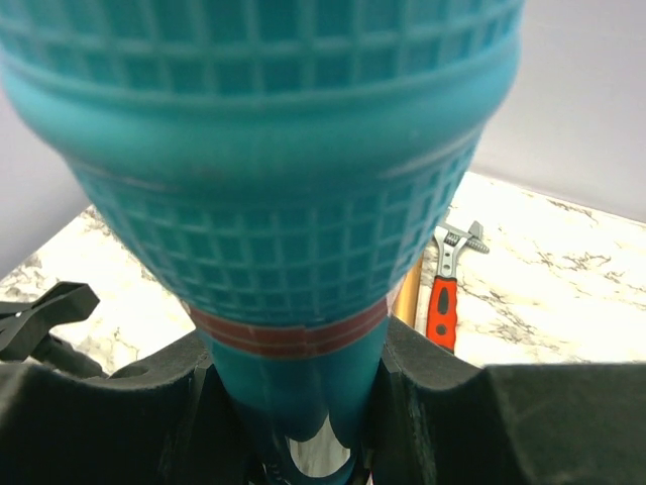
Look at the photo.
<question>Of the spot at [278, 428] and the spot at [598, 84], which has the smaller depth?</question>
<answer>The spot at [278, 428], by the look of it.</answer>
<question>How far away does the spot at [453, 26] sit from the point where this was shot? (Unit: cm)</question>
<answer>3.8cm or so.</answer>
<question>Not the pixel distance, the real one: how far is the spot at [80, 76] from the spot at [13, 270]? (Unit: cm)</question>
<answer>It's about 82.3cm.</answer>
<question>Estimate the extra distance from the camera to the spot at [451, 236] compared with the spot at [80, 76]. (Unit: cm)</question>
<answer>It's 52.4cm farther away.</answer>
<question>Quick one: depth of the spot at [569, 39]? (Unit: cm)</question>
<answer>45.0cm from the camera.</answer>
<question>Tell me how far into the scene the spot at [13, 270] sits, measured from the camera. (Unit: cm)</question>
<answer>The spot at [13, 270] sits about 67.6cm away.</answer>
